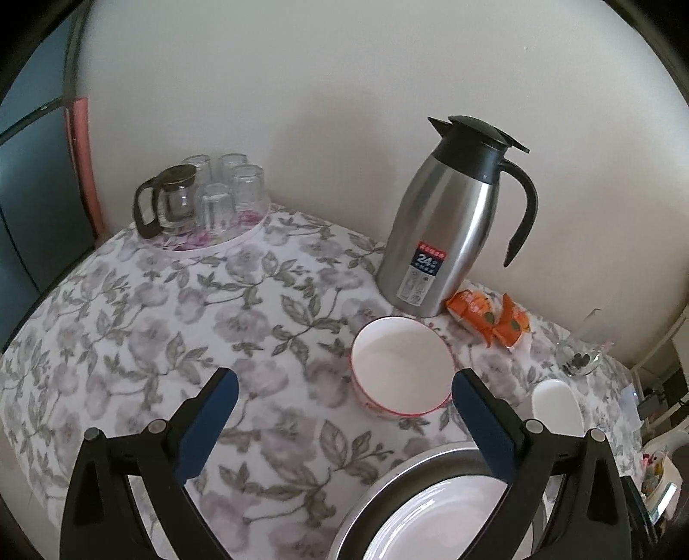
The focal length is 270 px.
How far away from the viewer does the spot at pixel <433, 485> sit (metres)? 0.166 m.
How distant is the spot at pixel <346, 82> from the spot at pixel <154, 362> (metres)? 0.502 m.
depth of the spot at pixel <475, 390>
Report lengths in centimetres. 8.5 cm.
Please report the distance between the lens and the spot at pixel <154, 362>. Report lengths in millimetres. 248 mm.
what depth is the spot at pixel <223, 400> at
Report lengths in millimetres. 89 mm.
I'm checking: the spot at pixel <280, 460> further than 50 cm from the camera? No.
